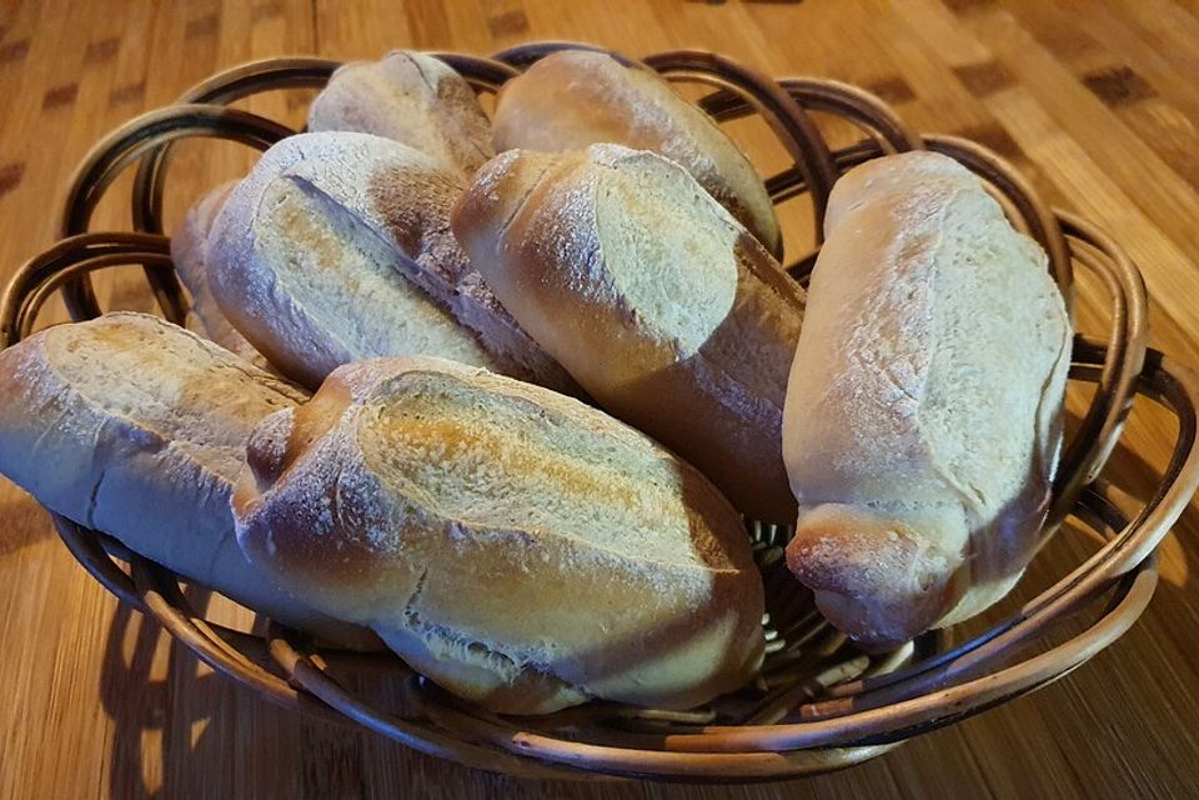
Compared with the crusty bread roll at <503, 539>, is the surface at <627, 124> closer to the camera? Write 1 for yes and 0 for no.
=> 0
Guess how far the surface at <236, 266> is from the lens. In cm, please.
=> ~38.3 centimeters.
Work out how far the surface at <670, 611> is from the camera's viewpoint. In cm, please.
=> ~31.4 centimeters.
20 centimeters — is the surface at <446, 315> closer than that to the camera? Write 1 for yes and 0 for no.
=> 0
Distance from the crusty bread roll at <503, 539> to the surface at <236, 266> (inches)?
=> ~5.5 inches.
